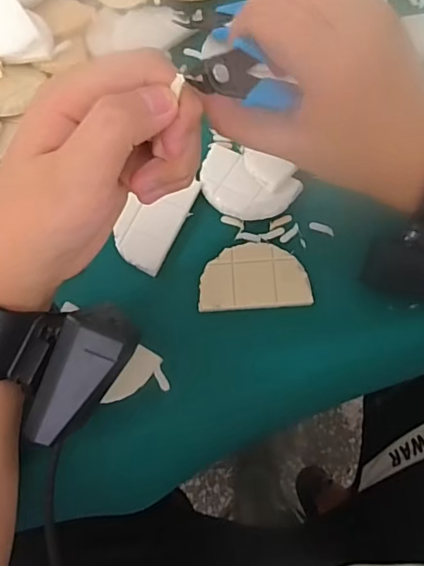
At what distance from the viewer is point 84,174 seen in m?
0.187

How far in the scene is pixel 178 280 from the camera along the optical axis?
31.5cm

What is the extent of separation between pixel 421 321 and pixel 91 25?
31.5 cm

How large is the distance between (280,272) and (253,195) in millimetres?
55

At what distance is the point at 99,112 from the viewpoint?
17.6cm

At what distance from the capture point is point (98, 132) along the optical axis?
7.01 inches

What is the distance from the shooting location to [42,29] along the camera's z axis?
0.352 metres

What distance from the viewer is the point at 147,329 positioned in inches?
12.01

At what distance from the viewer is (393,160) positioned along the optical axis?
236 millimetres

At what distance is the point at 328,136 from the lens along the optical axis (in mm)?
229

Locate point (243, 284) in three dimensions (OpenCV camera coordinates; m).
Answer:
(0.020, 0.000, 0.303)

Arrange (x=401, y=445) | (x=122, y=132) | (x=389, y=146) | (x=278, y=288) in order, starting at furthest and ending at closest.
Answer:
(x=401, y=445), (x=278, y=288), (x=389, y=146), (x=122, y=132)

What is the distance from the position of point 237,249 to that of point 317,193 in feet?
0.219

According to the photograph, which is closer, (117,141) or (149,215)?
(117,141)

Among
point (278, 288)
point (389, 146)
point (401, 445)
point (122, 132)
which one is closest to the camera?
point (122, 132)

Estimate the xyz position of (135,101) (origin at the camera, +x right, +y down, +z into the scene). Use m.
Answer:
(-0.028, -0.068, 0.183)

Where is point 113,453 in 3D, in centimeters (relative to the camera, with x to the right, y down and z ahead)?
(-5.6, 9.8, 29.4)

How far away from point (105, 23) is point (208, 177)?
0.497 feet

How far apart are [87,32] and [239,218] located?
187mm

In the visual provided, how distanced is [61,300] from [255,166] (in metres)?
0.150

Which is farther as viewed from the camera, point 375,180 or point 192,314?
point 192,314

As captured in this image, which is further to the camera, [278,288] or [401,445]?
[401,445]

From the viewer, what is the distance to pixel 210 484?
98.0 centimetres
